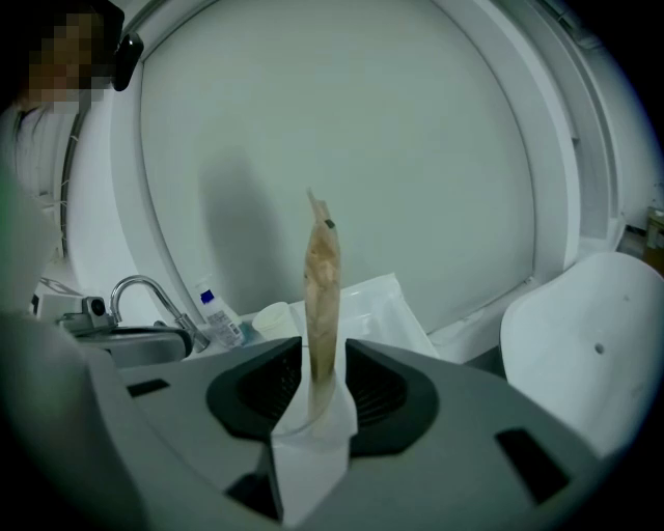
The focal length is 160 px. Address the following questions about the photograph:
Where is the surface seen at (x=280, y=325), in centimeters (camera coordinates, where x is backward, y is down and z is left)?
(-25.6, 10.6, 8.7)

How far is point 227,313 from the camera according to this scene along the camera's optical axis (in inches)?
10.47

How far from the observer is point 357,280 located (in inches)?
18.02

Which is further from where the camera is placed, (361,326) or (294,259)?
(294,259)

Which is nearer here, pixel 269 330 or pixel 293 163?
pixel 269 330

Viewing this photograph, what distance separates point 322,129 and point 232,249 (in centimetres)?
42.9

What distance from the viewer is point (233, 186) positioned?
1.257 feet

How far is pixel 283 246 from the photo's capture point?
17.10 inches

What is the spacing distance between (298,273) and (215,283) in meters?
0.32

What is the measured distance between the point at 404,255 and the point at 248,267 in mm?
471

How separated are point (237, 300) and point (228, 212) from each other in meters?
0.30

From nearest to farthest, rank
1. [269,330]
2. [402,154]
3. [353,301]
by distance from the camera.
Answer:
[269,330]
[353,301]
[402,154]

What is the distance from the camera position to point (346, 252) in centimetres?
43.2

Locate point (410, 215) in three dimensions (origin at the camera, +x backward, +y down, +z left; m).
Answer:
(-0.389, -0.133, -0.216)

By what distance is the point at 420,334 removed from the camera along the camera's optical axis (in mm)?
188

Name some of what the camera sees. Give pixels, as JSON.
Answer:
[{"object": "packet", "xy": [322, 275]}]

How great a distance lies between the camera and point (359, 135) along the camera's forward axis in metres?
0.33

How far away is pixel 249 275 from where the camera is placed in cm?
46.9
